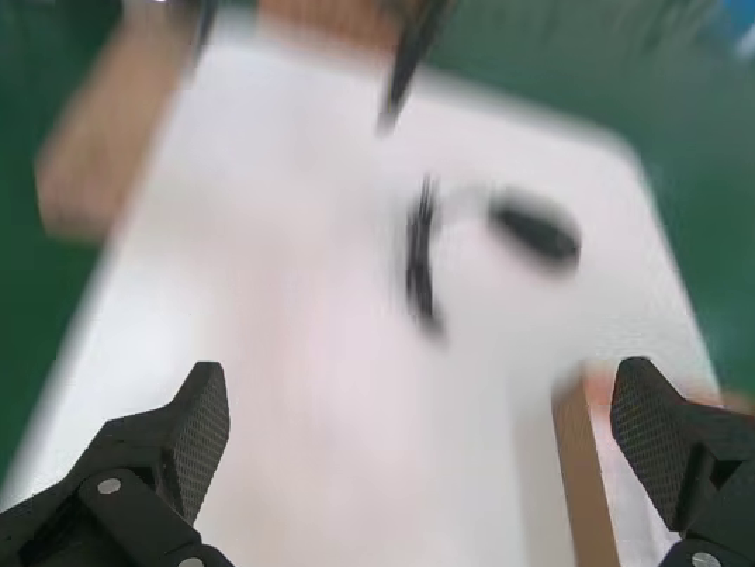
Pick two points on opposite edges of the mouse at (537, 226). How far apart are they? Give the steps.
True span ≈ 9.7 cm
Edge pixels: (498, 196), (578, 257)
Span in pixels = √((578 - 498)² + (257 - 196)²) = 101 px
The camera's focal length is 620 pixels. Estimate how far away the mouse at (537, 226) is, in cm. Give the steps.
Depth = focal length · true span / span in pixels = 620 · 9.7 / 101 = 59.5 cm
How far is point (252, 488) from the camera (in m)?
0.35
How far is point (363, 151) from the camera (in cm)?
55.1
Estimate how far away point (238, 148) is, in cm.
49.1
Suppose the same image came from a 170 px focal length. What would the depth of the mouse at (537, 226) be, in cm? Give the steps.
Depth = focal length · true span / span in pixels = 170 · 9.7 / 101 = 16.3 cm
